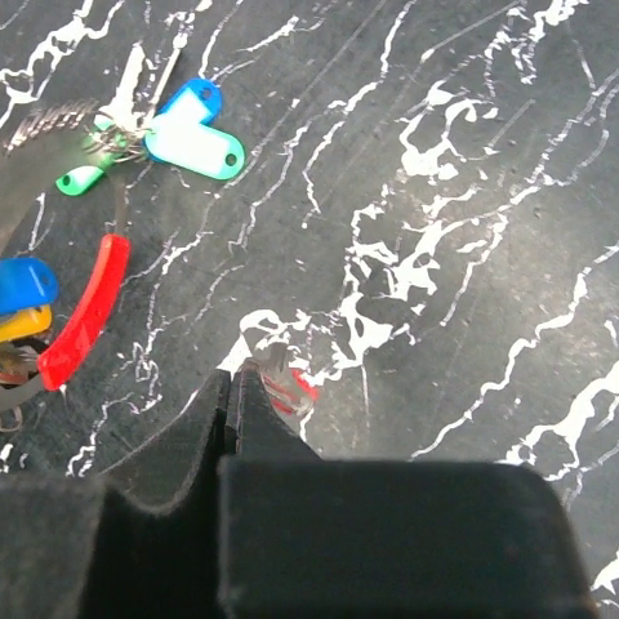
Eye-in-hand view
What is the maximum extent of the green tag seen at x=190, y=145?
about 4.9cm
The green tag seen at x=190, y=145 — how wide is it in reality?
about 2.2cm
Depth reading at the red strip seen at x=61, y=360?
about 23.8cm
